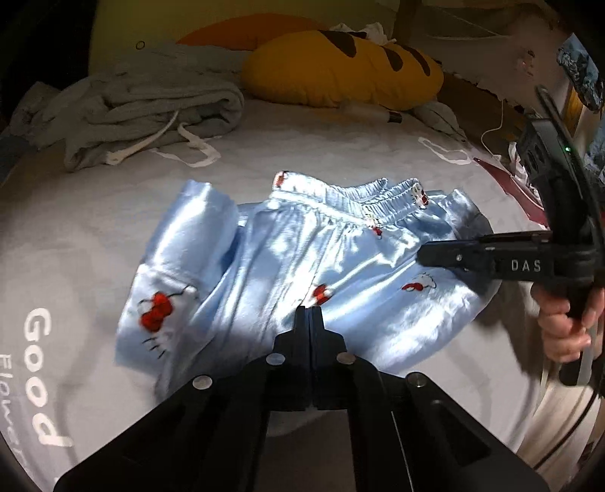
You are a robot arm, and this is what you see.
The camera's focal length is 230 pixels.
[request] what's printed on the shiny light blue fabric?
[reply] it has small cartoon designs with bright red parts scattered over it.
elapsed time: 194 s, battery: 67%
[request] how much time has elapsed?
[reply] 194 s have elapsed.
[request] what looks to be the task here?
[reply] it looks like someone is using handheld grippers to handle or fold a piece of satiny clothing.
[request] How far is the surface at x=167, y=341 from the yellow plush pillow @ x=340, y=72 (cm)? Reply in plain English.
[reply] The distance is about 54 centimetres.
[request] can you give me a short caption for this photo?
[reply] a wrist camera's view of a gripper working over a bed, with another handheld gripper off to the right.
[request] Report the depth value at the yellow plush pillow @ x=340, y=72. Answer in cm. Reply in plain English.
[reply] It's 39 centimetres away.
